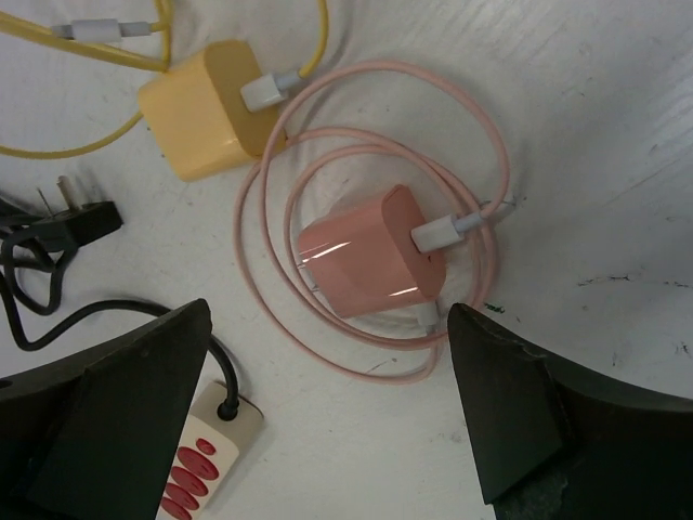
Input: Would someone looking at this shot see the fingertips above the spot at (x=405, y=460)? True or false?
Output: True
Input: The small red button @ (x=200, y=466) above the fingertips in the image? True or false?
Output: False
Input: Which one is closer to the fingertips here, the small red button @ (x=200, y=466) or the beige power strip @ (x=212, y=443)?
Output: The beige power strip
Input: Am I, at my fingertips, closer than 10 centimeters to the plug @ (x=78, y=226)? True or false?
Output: False
